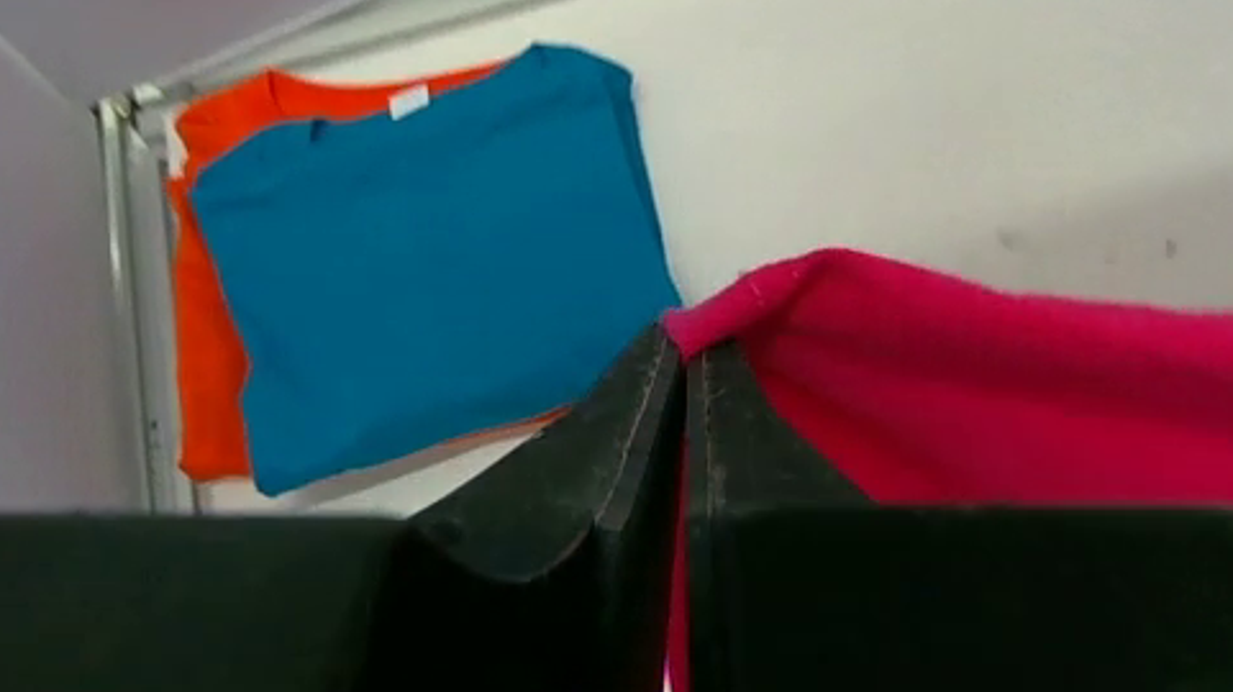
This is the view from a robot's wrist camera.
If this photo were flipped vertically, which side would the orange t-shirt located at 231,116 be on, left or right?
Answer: left
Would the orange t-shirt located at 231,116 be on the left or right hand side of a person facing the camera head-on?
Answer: right
